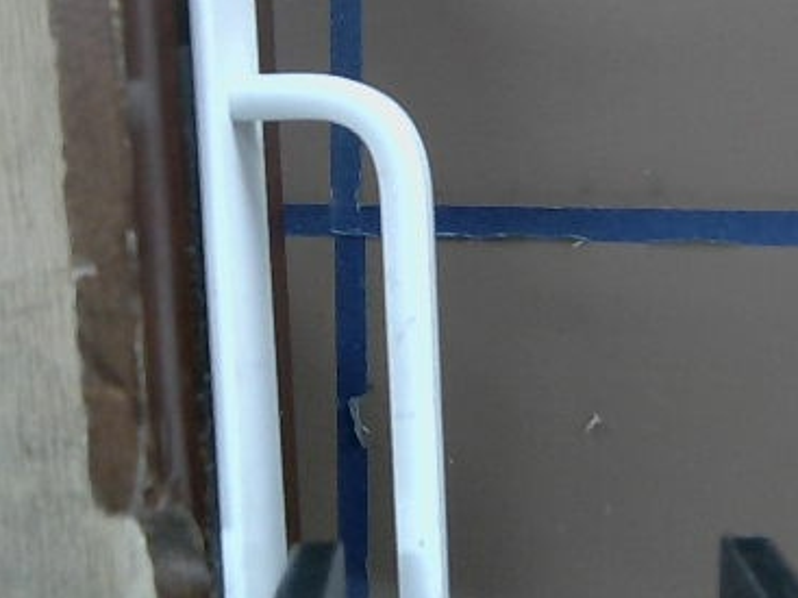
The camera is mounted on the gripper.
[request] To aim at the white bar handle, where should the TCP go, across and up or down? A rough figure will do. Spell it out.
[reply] left: five centimetres, then up: eight centimetres
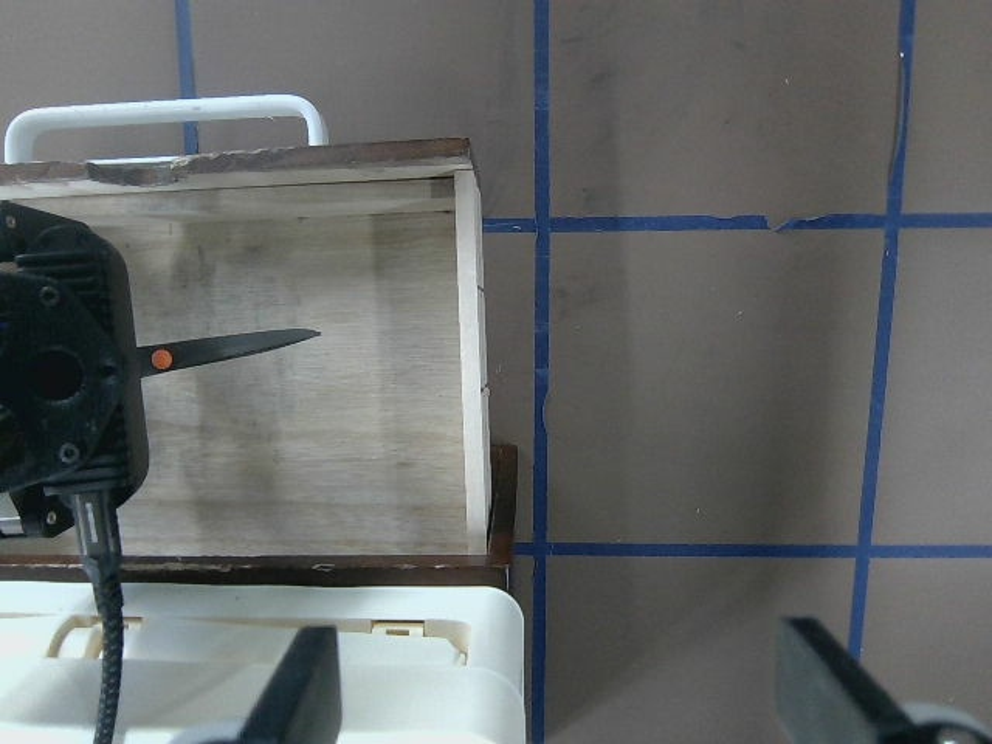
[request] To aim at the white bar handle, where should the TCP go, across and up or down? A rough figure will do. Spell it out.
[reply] left: twenty-five centimetres, then up: sixteen centimetres
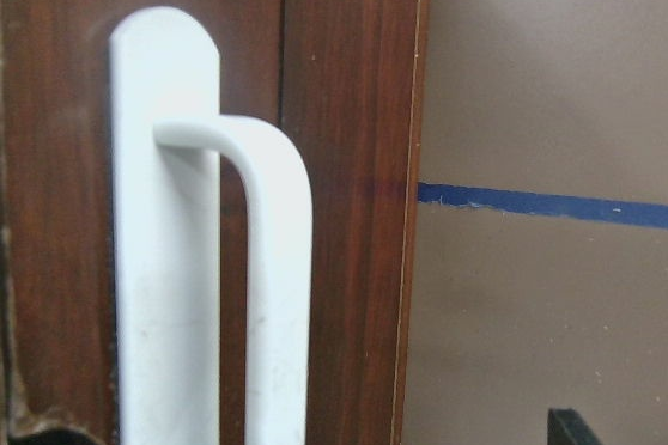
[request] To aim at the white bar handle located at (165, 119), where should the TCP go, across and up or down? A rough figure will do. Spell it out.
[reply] left: six centimetres, then up: nine centimetres
